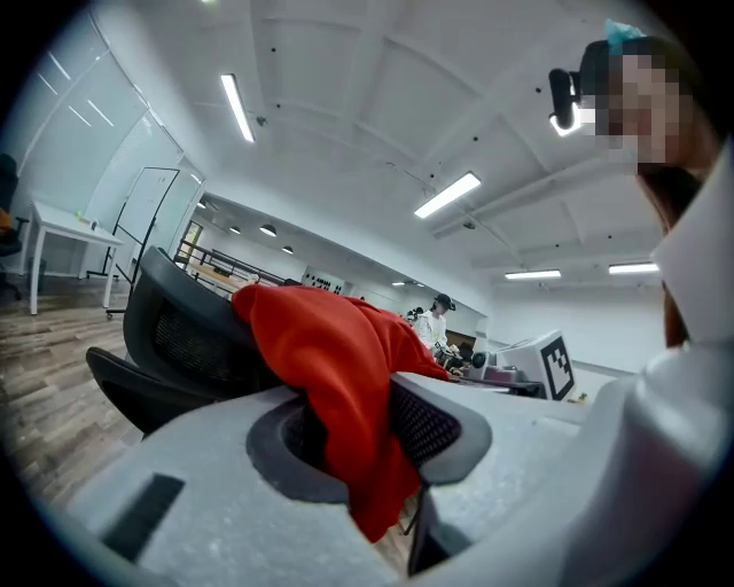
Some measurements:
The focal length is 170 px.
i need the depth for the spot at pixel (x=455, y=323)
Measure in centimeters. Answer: 561.8 cm, roughly.
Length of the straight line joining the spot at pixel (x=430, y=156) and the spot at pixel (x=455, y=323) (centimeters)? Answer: Around 514.3 cm.
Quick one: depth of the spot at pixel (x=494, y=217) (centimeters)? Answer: Estimated at 264.4 cm.
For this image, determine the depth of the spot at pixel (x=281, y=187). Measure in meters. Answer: Looks like 3.297 m.
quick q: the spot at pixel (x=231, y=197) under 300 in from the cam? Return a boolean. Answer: true
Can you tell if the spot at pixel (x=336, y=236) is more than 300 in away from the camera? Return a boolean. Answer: false
